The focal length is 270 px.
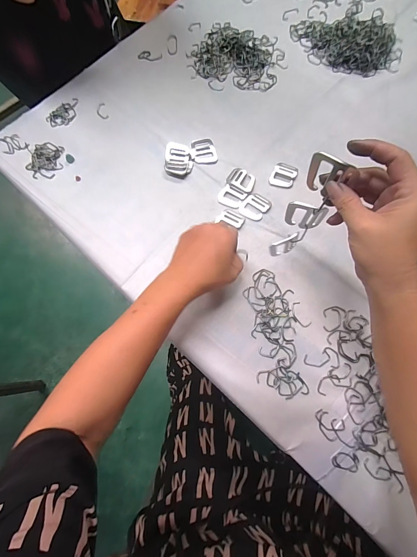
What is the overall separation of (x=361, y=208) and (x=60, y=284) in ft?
4.38

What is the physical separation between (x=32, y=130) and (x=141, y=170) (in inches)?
9.15

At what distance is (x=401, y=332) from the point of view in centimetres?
23.7

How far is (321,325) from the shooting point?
39.1 centimetres

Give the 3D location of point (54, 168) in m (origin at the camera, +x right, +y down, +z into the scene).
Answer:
(-0.273, -0.196, 0.487)

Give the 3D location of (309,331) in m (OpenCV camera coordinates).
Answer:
(0.144, 0.076, 0.389)

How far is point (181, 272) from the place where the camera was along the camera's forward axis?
31.1cm

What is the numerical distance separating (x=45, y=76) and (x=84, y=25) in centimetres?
16.2

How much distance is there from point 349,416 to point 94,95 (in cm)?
69.3

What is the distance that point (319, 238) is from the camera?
1.370ft

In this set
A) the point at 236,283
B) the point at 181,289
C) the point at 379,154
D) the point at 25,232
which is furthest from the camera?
the point at 25,232

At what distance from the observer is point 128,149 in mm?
490

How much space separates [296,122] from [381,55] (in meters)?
0.23

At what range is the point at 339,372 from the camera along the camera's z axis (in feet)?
1.22

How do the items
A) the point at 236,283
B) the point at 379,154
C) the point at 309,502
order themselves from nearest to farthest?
the point at 379,154
the point at 236,283
the point at 309,502

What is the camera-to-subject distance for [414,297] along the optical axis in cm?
23.1

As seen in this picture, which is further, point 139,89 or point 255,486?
point 139,89

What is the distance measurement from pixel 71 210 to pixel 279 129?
0.39 metres

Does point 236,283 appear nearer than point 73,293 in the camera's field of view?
Yes

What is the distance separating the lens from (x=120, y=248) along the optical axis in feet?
1.42

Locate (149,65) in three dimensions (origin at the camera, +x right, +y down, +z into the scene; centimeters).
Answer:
(-11.8, -43.1, 55.4)

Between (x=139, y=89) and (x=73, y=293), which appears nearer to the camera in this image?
(x=139, y=89)

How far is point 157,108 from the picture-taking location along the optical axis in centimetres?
51.4
